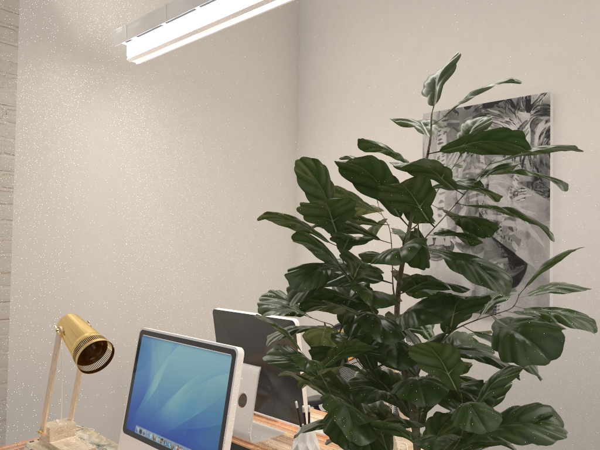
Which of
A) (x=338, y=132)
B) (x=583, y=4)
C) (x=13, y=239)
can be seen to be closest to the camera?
(x=13, y=239)

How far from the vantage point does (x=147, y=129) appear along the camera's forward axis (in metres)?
2.98

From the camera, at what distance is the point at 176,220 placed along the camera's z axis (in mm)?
3121

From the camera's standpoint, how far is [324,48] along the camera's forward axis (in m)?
3.78

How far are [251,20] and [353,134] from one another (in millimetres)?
1057

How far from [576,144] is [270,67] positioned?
6.83ft

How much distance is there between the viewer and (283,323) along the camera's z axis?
196cm

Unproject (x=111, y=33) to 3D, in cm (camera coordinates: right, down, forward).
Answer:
(-102, -108, 282)

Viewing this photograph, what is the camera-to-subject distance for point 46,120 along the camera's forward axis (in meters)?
2.56

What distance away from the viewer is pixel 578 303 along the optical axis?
2.62 m

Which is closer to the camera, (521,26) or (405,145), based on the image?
(521,26)

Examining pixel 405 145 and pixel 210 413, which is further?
pixel 405 145

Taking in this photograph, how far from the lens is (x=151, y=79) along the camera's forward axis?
2997 millimetres

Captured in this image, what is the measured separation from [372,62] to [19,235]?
7.85 feet

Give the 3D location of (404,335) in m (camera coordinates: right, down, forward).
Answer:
(0.14, 0.14, 0.70)

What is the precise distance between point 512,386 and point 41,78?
9.53 ft

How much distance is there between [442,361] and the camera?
60 centimetres

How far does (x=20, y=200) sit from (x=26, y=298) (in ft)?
1.54

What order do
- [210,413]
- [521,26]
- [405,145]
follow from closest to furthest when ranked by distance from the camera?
1. [210,413]
2. [521,26]
3. [405,145]

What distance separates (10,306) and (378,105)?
245 cm

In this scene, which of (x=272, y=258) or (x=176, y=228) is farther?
(x=272, y=258)

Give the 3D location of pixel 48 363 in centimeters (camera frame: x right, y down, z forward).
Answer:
(-124, 64, 256)

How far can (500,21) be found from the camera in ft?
9.61
